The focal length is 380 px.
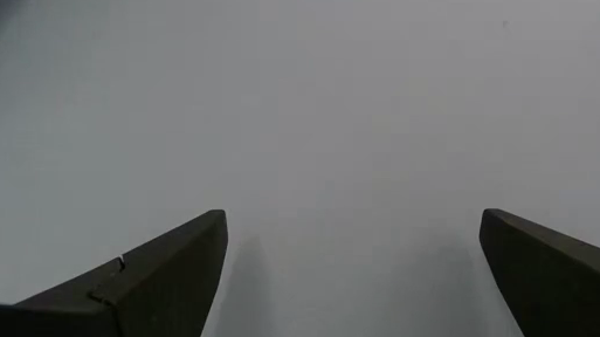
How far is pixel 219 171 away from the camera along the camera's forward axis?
14.7cm

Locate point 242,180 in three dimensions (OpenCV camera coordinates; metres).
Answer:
(-0.021, 0.005, 0.143)

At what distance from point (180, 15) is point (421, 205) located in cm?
16.4

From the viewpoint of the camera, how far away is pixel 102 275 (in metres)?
0.07

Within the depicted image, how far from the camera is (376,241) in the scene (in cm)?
12.3

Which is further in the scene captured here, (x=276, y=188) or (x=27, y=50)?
(x=27, y=50)

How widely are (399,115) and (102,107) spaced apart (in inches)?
5.21

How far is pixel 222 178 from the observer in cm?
14.5

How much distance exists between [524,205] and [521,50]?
0.08m

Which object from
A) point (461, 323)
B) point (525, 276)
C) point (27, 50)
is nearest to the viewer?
point (525, 276)

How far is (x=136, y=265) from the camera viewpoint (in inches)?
2.85

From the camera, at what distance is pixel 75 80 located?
0.19 metres

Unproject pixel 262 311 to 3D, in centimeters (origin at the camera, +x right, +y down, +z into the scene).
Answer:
(-1.1, 4.3, 11.6)

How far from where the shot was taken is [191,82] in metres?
0.18

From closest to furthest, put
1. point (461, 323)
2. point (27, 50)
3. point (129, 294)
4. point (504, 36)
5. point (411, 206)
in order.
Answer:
point (129, 294) < point (461, 323) < point (411, 206) < point (504, 36) < point (27, 50)

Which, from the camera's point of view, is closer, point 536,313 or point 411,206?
point 536,313

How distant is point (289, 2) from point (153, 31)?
74 millimetres

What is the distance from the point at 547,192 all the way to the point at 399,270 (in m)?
0.06

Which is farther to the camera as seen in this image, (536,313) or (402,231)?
(402,231)

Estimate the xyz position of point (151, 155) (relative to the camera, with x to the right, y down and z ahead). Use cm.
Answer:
(-6.0, -0.6, 15.6)

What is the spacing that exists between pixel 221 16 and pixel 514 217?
0.17 meters

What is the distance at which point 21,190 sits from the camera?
154mm

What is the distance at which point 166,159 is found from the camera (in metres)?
0.15
